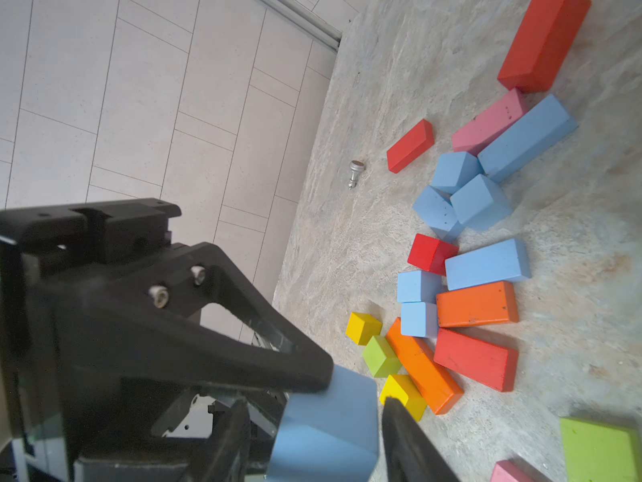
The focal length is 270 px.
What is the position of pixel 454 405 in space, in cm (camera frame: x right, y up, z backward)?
(12.0, -13.8, -23.7)

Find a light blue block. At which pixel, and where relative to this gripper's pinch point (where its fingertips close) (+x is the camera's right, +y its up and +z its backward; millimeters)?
[329,434], offset (4, 1, 13)

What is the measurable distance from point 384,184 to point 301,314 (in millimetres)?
296

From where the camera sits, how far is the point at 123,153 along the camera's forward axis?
58.2 cm

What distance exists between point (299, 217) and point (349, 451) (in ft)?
1.992

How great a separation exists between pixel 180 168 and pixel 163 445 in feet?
2.091

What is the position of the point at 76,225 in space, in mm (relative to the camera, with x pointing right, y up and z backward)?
(-83, 5, -90)

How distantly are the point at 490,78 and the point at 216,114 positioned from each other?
560 mm

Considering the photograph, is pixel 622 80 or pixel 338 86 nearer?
pixel 622 80

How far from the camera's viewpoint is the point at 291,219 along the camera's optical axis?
757 millimetres

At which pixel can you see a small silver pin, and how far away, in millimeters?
(354,171), 451 millimeters

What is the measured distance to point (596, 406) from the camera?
0.536ft

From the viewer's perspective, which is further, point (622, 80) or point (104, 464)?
point (622, 80)

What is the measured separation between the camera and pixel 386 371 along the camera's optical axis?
0.955 ft

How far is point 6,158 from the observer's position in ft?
1.685

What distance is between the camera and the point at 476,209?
23.3 cm

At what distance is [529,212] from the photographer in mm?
222

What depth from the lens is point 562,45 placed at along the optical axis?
0.726 ft
